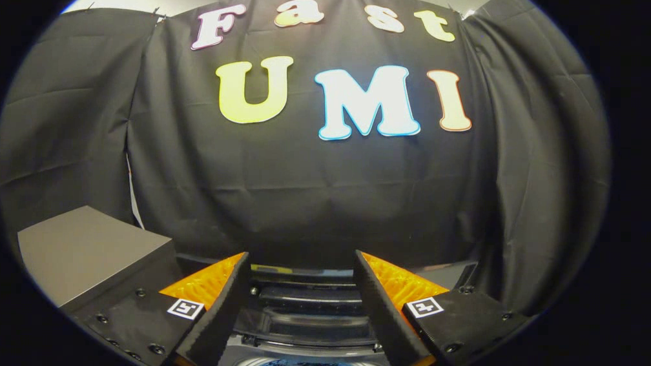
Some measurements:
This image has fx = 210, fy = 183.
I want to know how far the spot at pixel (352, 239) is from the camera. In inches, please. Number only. 30.2
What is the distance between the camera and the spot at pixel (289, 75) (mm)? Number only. 699
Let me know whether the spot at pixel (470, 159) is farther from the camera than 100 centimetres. no
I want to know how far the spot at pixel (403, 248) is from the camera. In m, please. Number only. 0.770
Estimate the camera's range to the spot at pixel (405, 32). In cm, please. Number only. 64.1
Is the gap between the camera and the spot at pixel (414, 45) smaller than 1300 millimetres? yes
